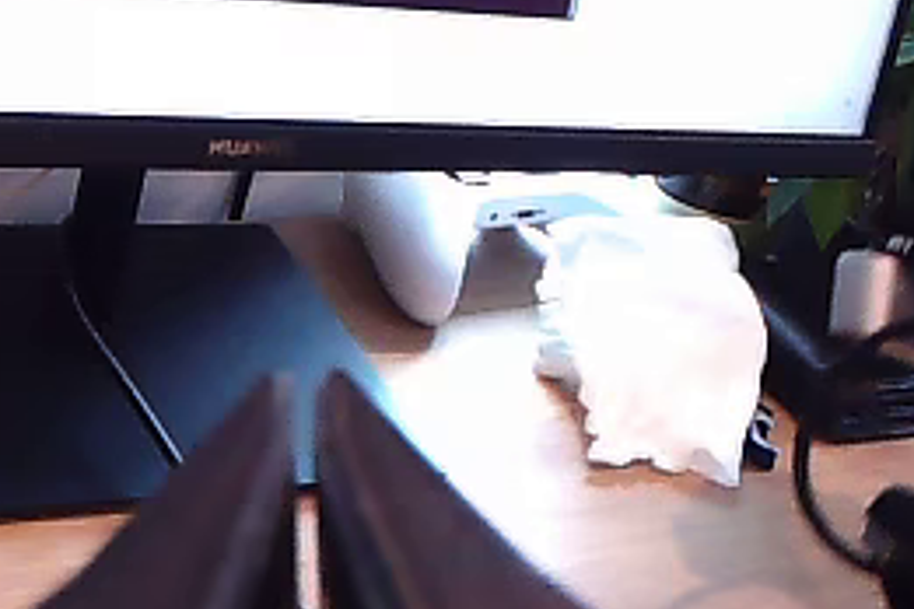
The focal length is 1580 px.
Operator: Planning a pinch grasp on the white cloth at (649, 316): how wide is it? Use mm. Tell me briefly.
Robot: Somewhere near 92 millimeters.
